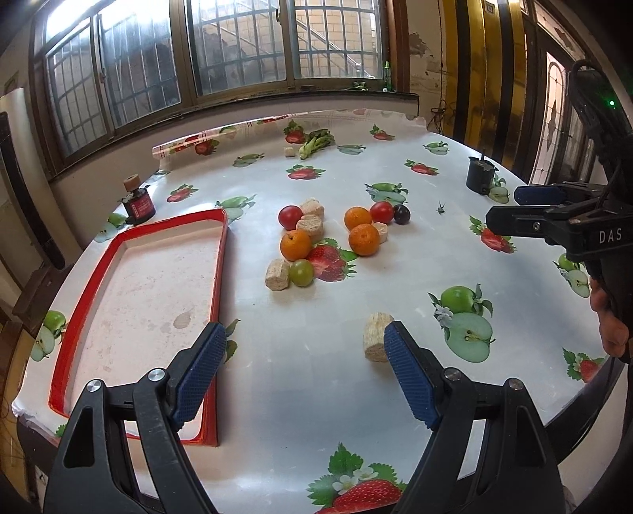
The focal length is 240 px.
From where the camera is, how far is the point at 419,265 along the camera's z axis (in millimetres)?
263

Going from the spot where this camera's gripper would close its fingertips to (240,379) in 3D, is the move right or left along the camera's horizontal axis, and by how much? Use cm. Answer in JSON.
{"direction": "left", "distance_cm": 5.3}

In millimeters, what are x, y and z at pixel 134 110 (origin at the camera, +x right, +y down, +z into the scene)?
(-1196, -1055, 1165)

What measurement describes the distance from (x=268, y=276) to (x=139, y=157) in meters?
1.582

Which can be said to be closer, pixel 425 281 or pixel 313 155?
pixel 425 281

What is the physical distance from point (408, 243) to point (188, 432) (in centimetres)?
31.4

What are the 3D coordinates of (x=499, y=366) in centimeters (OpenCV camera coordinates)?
(18.3, 10.0, 15.6)

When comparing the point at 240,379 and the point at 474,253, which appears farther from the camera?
the point at 474,253

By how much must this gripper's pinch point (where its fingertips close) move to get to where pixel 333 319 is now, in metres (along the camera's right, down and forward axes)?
(0.028, 0.021, 0.090)

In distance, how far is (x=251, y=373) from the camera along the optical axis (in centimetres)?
18.6

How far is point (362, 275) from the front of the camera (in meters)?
0.258

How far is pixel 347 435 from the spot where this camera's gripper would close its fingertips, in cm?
9.9

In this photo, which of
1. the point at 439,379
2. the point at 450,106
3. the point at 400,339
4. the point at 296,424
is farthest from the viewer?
the point at 450,106

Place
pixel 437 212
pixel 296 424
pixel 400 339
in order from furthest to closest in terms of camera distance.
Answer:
pixel 437 212
pixel 296 424
pixel 400 339

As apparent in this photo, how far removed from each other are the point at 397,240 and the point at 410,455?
0.245 meters

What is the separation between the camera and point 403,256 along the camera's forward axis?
0.276 m

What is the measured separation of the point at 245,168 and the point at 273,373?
0.472 metres

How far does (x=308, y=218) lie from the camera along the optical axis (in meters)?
0.300

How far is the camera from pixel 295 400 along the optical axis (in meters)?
0.167

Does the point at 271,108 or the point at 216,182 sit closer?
the point at 216,182

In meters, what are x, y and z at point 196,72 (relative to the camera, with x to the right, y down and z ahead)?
(-0.666, -1.158, 1.073)

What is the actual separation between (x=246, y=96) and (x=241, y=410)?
1524 mm

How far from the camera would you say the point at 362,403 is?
0.160 metres

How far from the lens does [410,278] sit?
0.814ft

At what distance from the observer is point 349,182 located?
1.400 ft

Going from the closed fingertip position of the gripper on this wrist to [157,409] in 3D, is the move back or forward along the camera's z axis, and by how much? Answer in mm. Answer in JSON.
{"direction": "back", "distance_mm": 76}

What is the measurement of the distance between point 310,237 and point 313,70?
59.09 inches
